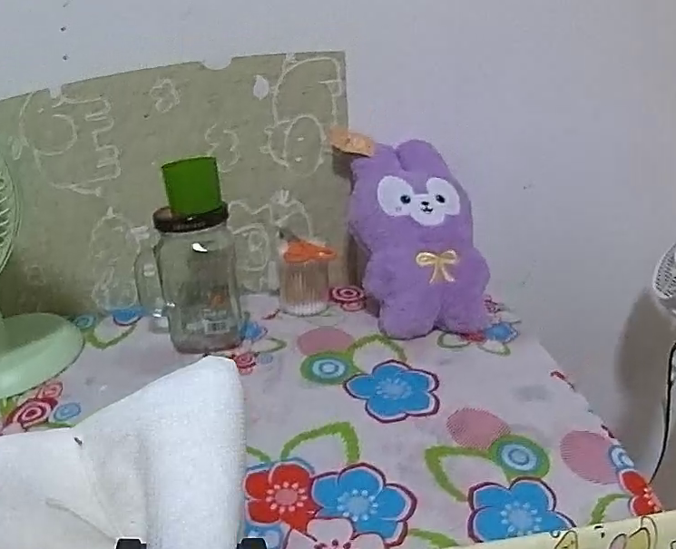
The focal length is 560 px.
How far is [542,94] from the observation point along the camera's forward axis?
0.66 meters

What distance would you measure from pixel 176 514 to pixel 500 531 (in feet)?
0.93

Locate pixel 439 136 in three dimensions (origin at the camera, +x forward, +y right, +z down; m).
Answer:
(0.658, 0.127, -0.168)

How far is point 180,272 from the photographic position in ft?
1.66

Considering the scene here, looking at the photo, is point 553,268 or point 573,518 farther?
point 553,268

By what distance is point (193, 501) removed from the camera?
0.11m

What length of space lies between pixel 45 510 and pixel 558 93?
0.72m

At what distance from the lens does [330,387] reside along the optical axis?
47.9 cm

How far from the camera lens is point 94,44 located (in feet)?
1.78

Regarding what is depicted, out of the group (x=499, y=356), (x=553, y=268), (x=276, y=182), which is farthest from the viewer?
(x=553, y=268)

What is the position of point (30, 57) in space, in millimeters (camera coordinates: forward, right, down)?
(530, -317, -266)

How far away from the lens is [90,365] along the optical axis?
0.52 m

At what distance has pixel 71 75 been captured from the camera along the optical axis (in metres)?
0.55

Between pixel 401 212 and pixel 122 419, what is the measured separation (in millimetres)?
471

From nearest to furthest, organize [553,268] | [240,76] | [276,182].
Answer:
[240,76]
[276,182]
[553,268]

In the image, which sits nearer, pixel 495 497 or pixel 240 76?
pixel 495 497

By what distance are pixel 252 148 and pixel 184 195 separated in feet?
0.51

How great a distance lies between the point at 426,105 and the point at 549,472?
428mm

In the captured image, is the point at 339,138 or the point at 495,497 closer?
the point at 495,497

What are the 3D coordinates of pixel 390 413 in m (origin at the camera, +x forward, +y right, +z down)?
(0.444, 0.044, 0.110)

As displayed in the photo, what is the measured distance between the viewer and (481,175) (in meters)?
0.68

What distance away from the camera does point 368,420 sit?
43.5 centimetres

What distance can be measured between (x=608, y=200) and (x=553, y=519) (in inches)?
20.84
